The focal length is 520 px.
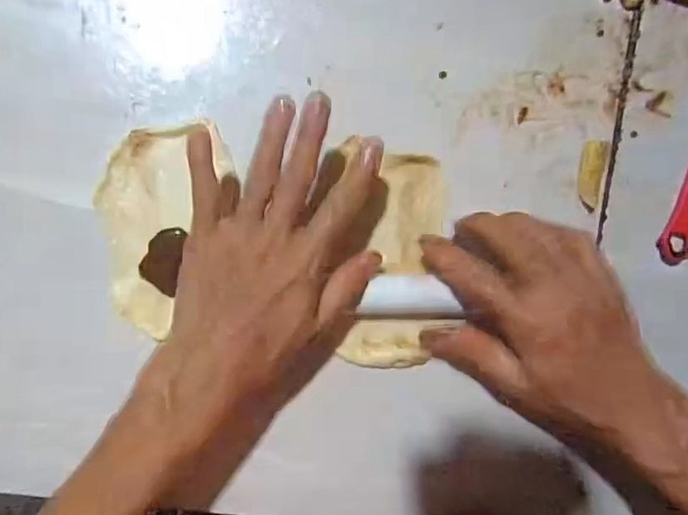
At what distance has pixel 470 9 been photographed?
0.345 m

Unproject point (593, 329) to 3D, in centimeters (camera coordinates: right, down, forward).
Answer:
(13.8, 4.0, 29.2)

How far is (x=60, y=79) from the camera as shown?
1.113 feet

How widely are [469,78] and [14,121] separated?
307 mm

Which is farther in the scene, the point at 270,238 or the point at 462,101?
the point at 462,101

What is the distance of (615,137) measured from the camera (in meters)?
0.365

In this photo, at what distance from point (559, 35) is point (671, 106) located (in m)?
0.094

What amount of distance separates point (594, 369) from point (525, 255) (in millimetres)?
73

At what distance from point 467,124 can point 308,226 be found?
14.2 centimetres

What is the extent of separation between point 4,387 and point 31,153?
0.160 metres

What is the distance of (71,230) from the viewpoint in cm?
36.1

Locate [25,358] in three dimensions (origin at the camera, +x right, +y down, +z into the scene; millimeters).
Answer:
(-220, 69, 347)

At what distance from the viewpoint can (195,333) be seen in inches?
10.63

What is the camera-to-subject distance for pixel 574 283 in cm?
29.5

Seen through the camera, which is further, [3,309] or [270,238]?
[3,309]

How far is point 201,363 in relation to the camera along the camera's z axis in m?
0.269

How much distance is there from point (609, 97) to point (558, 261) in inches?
5.63

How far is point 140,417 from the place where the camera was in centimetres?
26.0

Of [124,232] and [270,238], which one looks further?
[124,232]

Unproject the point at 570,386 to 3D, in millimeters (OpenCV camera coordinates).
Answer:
(126, 72, 295)

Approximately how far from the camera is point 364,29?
34.6cm
